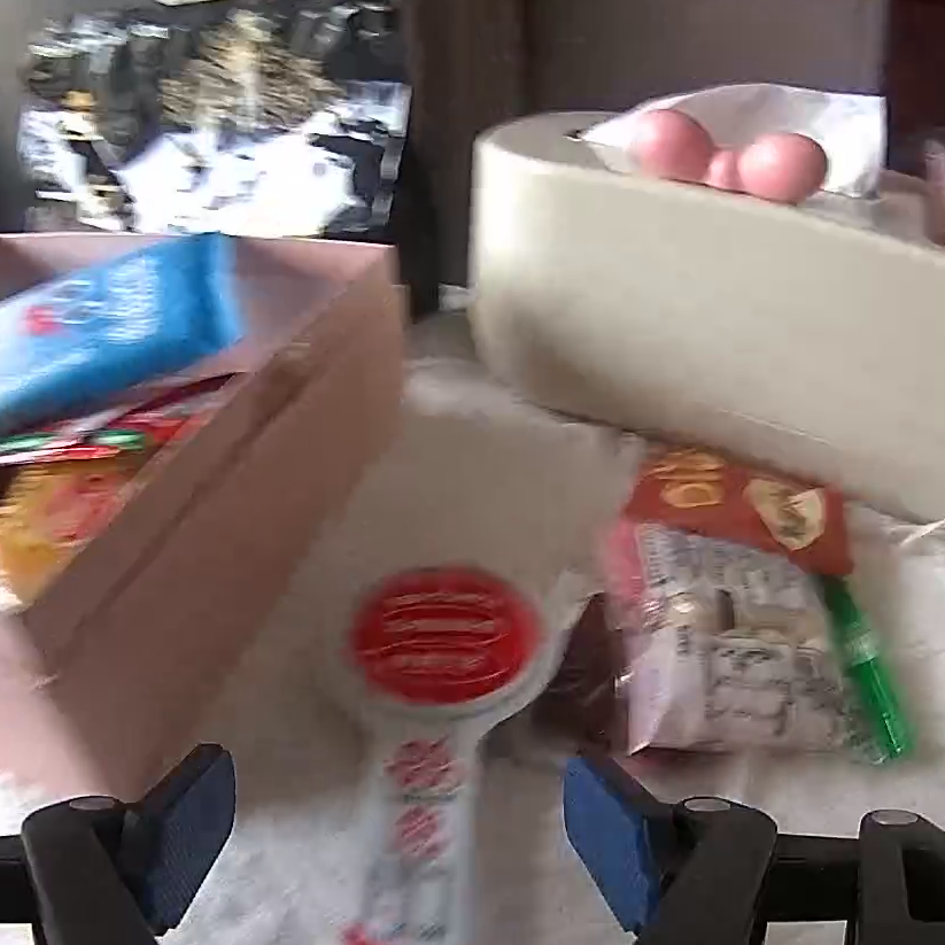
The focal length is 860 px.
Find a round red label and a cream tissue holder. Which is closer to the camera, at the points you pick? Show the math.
Round red label: at (442, 641), depth ≈ 21.0 cm
Cream tissue holder: at (784, 359), depth ≈ 25.0 cm
Comparison: 21.0 < 25.0
Closer: round red label
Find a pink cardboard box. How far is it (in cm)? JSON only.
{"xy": [178, 565], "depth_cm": 19.3}
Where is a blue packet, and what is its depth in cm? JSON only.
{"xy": [109, 334], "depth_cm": 24.9}
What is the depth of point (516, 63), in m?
0.62
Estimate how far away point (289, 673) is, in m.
0.22
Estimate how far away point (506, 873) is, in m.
0.17
